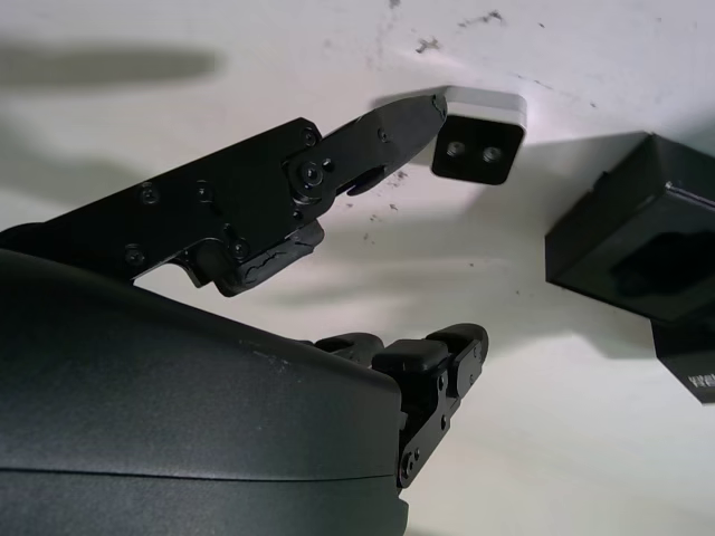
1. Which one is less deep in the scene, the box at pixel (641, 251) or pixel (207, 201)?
Pixel (207, 201).
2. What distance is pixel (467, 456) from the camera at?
75.9 centimeters.
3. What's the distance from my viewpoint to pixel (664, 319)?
26.2 centimeters.
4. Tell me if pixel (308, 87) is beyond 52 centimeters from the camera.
No.
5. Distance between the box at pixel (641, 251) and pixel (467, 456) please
63.3 centimeters.
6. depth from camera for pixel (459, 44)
19.6 centimeters.
